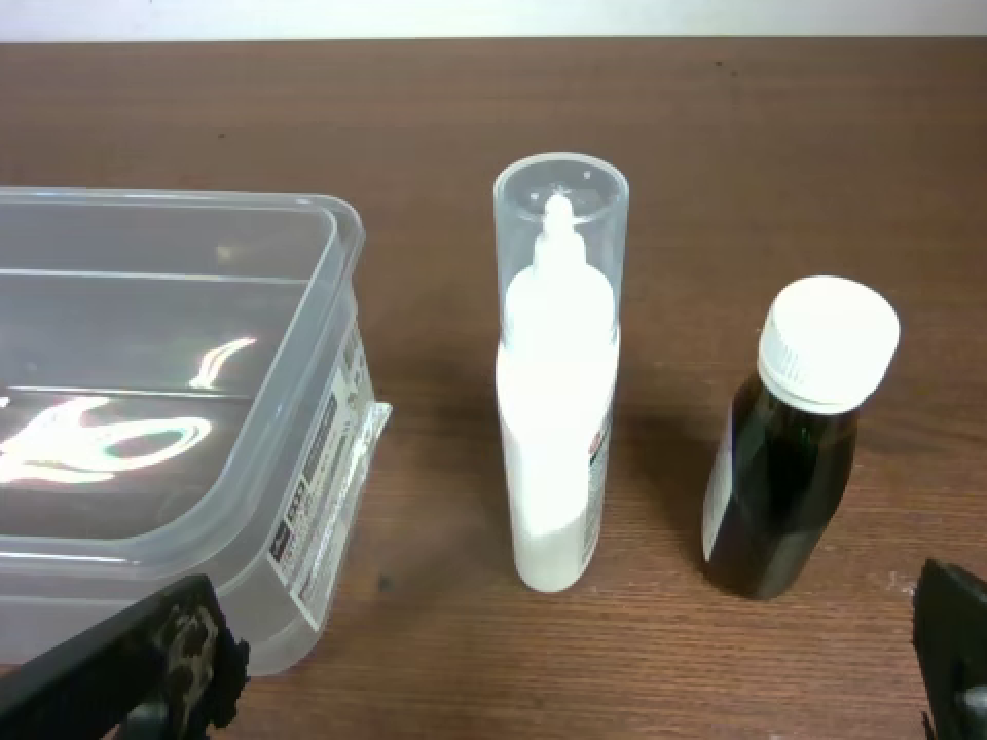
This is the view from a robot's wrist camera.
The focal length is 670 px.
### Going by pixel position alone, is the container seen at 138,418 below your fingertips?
no

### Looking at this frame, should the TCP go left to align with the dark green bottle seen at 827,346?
no

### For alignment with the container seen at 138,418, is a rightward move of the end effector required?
no

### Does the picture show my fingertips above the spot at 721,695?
yes

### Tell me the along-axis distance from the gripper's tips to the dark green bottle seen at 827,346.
0.070 m

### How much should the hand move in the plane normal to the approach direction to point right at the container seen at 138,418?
left by 0.175 m, down by 0.067 m

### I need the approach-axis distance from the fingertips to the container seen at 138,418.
0.178 m

